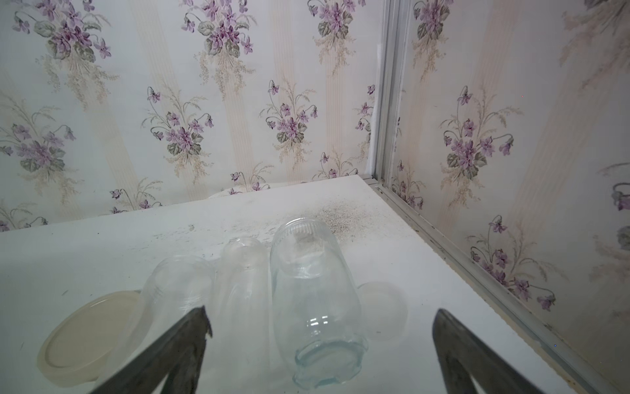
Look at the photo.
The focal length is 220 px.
[request] Would point (x=387, y=231) be farther from the viewpoint than point (x=351, y=112)? (Y/N)
[reply] N.
[request] Would point (x=85, y=285) be farther from the viewpoint than point (x=203, y=107)? (Y/N)
[reply] N.
[request] Would point (x=327, y=140) be farther from the viewpoint than point (x=572, y=362)? (Y/N)
[reply] Y.
[request] Camera-to-point (x=310, y=99) range?
[reply] The distance between the lens and point (x=310, y=99) is 19.4 inches.
[request] For the log: distance between point (x=387, y=231) and point (x=327, y=140)?
[reply] Taking depth into account, point (x=387, y=231) and point (x=327, y=140) are 10.6 inches apart.
[request] Work out how far point (x=572, y=362) is from point (x=310, y=99).
[reply] The segment joining point (x=572, y=362) and point (x=310, y=99) has a length of 20.9 inches.
